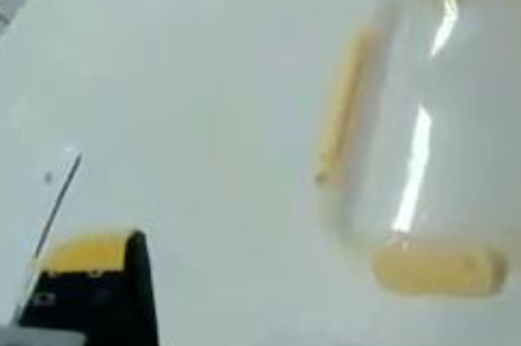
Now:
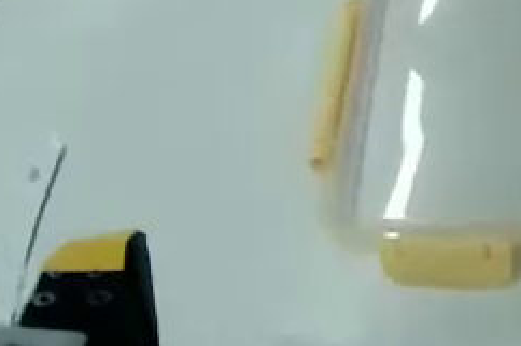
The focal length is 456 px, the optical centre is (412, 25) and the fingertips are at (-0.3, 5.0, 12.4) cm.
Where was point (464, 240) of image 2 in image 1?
[449, 252]
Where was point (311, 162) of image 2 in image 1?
[315, 177]
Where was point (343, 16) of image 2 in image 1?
[351, 48]
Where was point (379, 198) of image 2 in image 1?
[379, 212]
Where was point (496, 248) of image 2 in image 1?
[478, 260]
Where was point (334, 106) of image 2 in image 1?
[339, 128]
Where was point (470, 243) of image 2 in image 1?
[454, 255]
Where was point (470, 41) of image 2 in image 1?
[469, 74]
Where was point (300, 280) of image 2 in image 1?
[298, 285]
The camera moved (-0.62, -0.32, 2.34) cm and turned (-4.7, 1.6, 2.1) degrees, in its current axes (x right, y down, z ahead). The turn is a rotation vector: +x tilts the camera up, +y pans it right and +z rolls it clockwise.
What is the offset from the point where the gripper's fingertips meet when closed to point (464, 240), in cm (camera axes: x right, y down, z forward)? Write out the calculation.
Same point in image 1: (449, 252)
Lens distortion: too large to triangulate
Depth ≈ 19.2 cm
Right of the camera ≈ 2.4 cm
Down from the camera ≈ 9.9 cm
From the fingertips = (right, down, depth) - fingertips = (2.4, 9.9, 19.2) - (-0.3, 5.0, 12.4) = (2.7, 4.9, 6.8) cm
Between the fingers? no
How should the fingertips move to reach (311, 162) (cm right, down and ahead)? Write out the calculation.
Same point in image 1: (315, 177)
Lens distortion: too large to triangulate
Depth ≈ 23.8 cm
Right of the camera ≈ -5.5 cm
Down from the camera ≈ 7.5 cm
From the fingertips = (right, down, depth) - fingertips = (-5.5, 7.5, 23.8) - (-0.3, 5.0, 12.4) = (-5.2, 2.5, 11.4) cm
Between the fingers? no
